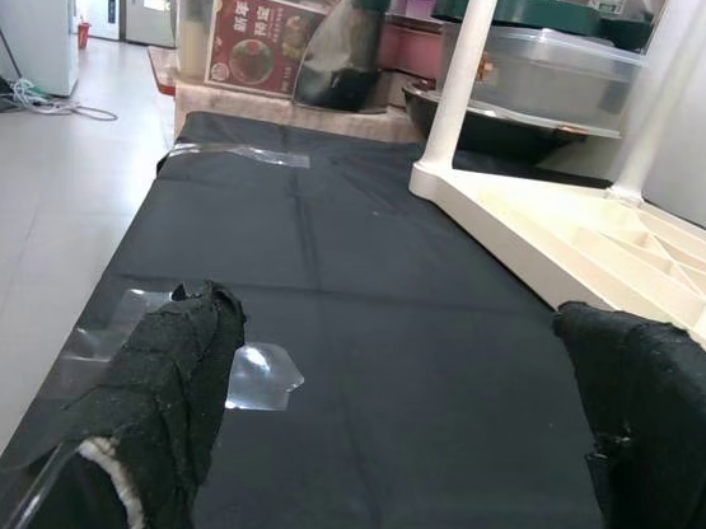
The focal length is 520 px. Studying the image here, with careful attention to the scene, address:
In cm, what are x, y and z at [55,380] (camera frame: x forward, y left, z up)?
(25.3, 14.3, -5.6)

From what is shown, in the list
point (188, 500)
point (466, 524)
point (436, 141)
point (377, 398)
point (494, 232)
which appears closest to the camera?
point (188, 500)

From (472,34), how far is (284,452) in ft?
1.77

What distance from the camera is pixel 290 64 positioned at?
3.564 feet

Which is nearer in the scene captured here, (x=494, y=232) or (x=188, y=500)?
(x=188, y=500)

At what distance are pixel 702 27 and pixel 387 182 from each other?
0.48 metres

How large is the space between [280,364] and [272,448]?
64 millimetres

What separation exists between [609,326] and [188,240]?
38.1 centimetres

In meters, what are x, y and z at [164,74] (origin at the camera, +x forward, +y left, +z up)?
(1.067, 0.390, 0.394)

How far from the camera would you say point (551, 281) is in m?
0.46

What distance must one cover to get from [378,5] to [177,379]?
122.0 centimetres

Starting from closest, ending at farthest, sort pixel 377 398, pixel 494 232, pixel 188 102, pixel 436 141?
pixel 377 398, pixel 494 232, pixel 436 141, pixel 188 102

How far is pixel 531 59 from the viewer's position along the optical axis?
0.86m

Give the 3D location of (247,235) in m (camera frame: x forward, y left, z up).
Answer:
(0.453, 0.092, 0.025)

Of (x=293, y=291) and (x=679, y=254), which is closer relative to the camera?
(x=293, y=291)

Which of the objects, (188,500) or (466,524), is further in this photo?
(466,524)

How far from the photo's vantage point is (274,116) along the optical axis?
1094 mm

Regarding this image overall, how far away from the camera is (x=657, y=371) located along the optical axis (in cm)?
7.3

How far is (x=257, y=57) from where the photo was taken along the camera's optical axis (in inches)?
41.85

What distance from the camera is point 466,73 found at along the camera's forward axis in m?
0.63

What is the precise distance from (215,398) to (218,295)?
0.061 ft

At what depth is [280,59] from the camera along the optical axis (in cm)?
107.6

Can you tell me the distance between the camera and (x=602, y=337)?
0.09 m
